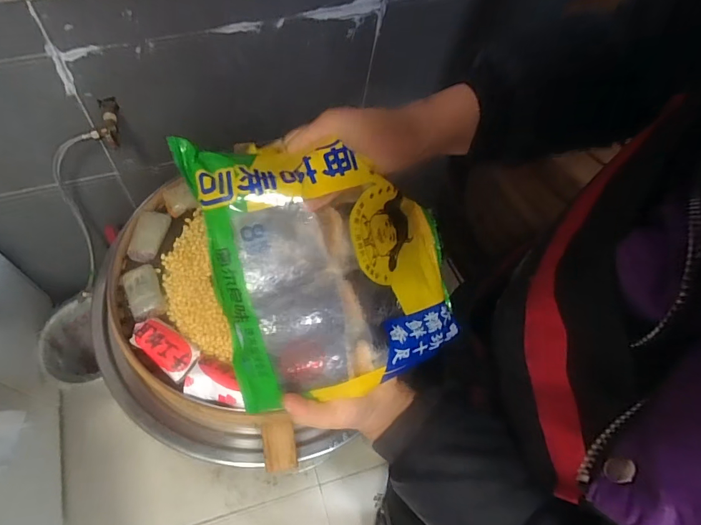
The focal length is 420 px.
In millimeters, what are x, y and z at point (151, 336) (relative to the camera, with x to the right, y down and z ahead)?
(-311, 115, 631)

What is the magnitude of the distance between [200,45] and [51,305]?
875mm

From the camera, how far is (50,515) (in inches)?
38.64

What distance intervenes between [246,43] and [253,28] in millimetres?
32

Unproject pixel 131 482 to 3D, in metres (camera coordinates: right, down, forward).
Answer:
(-0.629, 0.630, 1.153)

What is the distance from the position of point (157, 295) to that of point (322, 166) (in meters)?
0.502

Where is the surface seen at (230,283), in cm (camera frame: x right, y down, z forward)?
(-8.7, 1.5, 29.5)

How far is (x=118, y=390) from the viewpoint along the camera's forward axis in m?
0.664

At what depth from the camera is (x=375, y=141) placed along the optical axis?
0.317m

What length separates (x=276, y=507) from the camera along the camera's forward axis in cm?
120.0

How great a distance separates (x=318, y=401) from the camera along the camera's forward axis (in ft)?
1.107

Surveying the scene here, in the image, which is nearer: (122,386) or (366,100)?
(122,386)

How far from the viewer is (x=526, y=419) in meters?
0.379

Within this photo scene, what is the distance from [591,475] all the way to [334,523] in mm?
1222

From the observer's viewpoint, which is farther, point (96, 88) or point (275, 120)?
point (275, 120)

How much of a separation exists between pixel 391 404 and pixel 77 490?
1.133 meters

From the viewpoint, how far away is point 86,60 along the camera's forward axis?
2.349 ft

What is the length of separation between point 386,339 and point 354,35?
0.785 meters

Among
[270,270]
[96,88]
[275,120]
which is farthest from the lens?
[275,120]

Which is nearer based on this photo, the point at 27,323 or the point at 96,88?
the point at 96,88

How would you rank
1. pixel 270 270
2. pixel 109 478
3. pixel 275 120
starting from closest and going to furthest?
pixel 270 270, pixel 275 120, pixel 109 478

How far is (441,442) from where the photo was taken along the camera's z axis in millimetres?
358

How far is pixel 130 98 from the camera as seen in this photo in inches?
32.01
